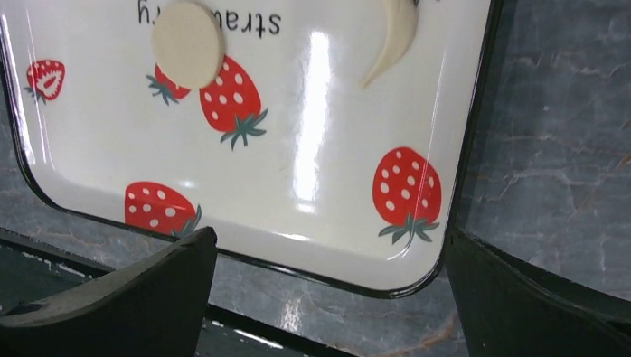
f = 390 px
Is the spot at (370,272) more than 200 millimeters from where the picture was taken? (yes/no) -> Yes
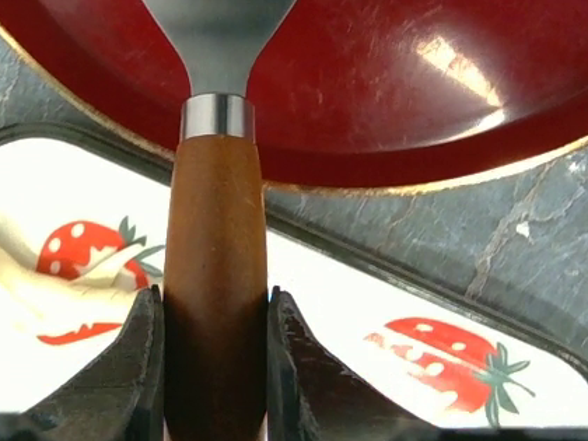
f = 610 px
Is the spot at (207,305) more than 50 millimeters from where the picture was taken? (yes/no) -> Yes
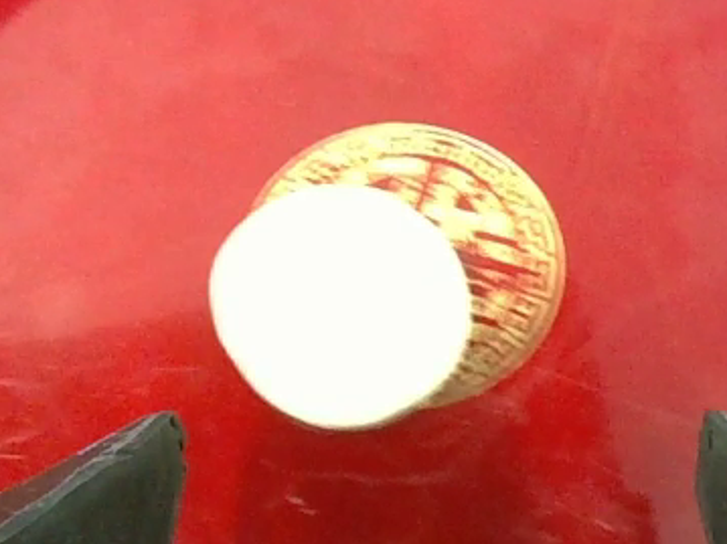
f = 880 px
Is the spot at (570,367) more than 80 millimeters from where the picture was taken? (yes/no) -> Yes
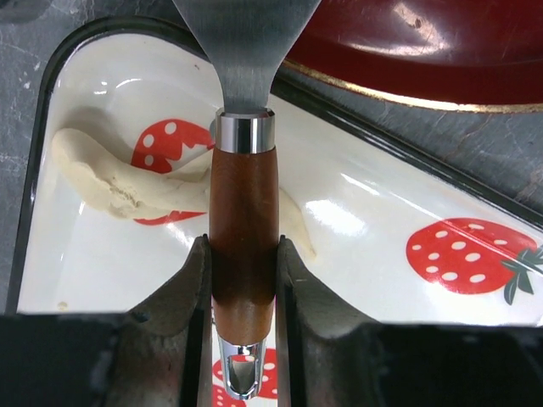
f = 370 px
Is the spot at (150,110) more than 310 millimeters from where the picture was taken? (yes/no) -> No
